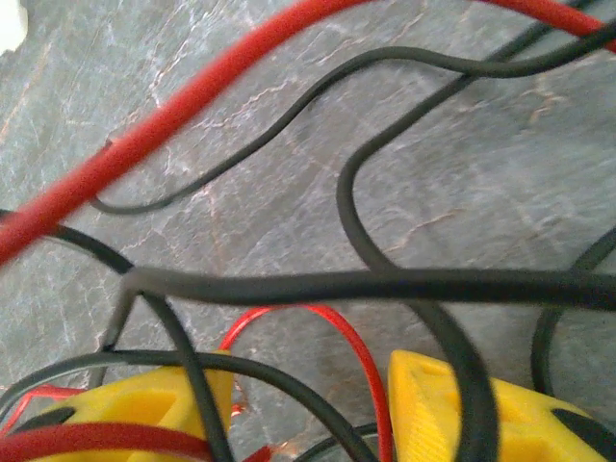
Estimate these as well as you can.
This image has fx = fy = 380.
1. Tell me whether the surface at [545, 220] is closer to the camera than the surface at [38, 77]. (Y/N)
Y
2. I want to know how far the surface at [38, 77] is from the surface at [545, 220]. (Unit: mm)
272
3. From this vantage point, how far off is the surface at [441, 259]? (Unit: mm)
95
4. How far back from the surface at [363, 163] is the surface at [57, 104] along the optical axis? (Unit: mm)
98
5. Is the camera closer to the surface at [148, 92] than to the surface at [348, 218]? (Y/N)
N
